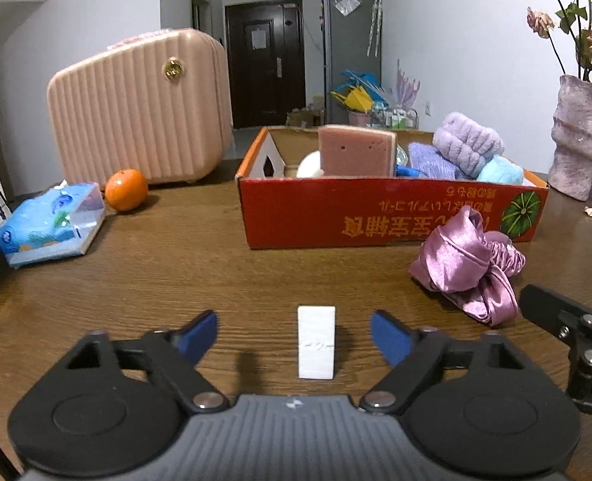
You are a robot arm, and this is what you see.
Which object, the box at (336, 214) or point (232, 320), has more distance to the camera?

The box at (336, 214)

how far between the box at (336, 214) and the pink ribbed suitcase at (139, 109)
Roughly is fine.

About 13 inches

Tell me the distance from the viewpoint to the small white block at (316, 346). Roughly is fine.

About 6 inches

Could you estimate how far the blue cloth at (499, 170) is from the camera? Roughly is fine.

About 9 inches

Calculate the distance from the pink sponge at (356, 150) to the blue tissue pack at (49, 223). Roughly is fine.

About 13 inches

What's the camera's distance to the pink ribbed suitcase at (139, 109)? Roughly is fine.

About 14 inches

